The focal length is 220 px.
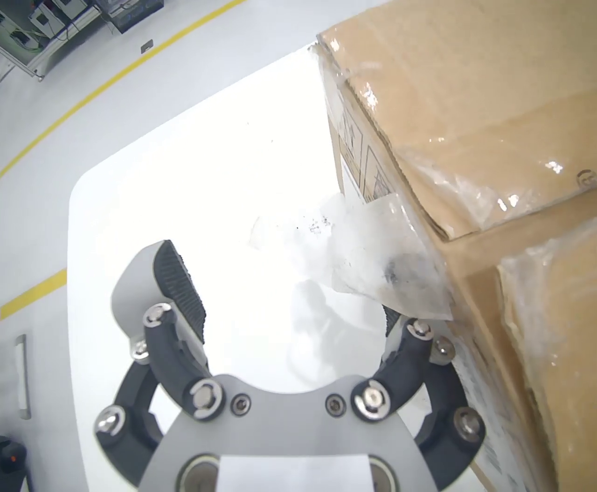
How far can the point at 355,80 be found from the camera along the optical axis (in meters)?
0.091

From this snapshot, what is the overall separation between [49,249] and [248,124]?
1771 millimetres

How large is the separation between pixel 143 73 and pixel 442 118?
217.1 centimetres

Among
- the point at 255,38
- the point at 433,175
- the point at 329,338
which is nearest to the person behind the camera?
the point at 433,175

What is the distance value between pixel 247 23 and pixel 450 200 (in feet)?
6.372

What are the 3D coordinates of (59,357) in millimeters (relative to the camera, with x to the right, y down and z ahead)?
(-1235, 577, 1082)

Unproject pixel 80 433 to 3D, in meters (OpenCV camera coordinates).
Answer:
(-0.293, 0.257, 0.275)

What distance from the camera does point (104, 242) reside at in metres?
0.339

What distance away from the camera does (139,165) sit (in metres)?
0.358

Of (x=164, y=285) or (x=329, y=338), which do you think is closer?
(x=164, y=285)

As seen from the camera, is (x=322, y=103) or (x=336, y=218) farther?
(x=322, y=103)

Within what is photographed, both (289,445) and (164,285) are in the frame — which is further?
(164,285)

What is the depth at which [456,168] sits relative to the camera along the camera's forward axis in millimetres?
70

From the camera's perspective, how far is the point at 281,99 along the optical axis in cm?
31.3

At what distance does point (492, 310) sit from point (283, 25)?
1.802m

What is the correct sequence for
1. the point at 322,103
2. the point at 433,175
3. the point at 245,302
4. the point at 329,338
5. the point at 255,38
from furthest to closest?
the point at 255,38
the point at 322,103
the point at 245,302
the point at 329,338
the point at 433,175

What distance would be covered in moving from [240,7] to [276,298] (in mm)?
2093

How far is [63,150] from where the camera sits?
5.025ft

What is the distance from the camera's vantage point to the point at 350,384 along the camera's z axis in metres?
0.061

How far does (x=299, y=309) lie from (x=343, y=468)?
193 millimetres

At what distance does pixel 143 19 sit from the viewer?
5.710ft

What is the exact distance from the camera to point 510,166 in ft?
0.213

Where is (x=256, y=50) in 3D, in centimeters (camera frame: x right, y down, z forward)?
(-20.2, -117.0, 125.3)
